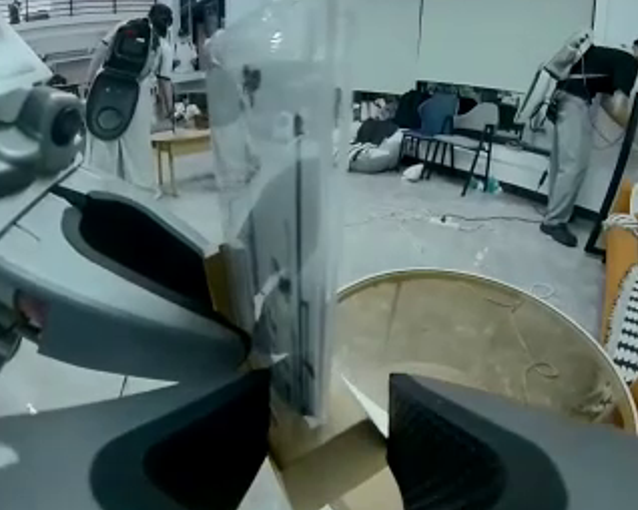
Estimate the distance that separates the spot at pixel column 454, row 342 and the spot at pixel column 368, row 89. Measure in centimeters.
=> Just about 354.5 cm.
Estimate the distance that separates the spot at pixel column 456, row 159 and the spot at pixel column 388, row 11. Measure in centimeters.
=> Just about 192.7 cm.
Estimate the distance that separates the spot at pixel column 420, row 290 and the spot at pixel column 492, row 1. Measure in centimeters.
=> Just about 302.1 cm.
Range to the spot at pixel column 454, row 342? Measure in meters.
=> It's about 0.719 m away.
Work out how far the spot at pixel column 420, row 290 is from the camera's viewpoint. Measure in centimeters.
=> The spot at pixel column 420, row 290 sits about 69.2 cm away.
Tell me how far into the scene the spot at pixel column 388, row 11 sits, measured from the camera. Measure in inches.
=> 108.5 in.
